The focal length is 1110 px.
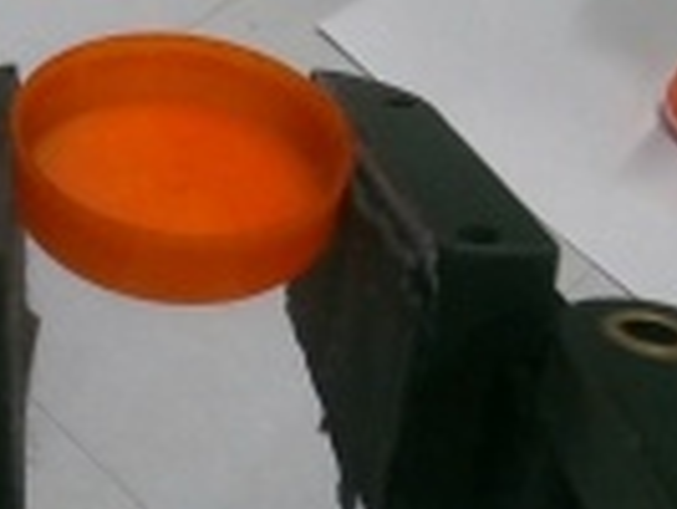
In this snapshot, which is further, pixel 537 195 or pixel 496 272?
pixel 537 195

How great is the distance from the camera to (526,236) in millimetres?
90

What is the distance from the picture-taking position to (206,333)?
0.189m

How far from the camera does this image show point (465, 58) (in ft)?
0.805

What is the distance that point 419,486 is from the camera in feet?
0.312

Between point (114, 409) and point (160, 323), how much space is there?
1.9 centimetres

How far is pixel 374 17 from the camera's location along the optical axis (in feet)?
0.811

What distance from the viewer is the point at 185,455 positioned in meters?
0.175

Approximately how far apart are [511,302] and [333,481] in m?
0.096

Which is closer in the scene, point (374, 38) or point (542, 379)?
point (542, 379)

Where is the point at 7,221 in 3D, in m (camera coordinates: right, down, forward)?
(-0.027, -0.003, 0.087)

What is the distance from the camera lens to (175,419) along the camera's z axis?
17.8 cm

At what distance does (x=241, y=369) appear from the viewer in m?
0.187

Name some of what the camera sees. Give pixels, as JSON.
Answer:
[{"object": "round orange plastic cap", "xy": [180, 165]}]

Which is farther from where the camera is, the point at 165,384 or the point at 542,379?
the point at 165,384

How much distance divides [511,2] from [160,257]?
7.15 inches

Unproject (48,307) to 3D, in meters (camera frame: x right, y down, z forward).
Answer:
(-0.050, 0.009, 0.185)

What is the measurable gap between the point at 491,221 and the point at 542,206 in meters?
0.135
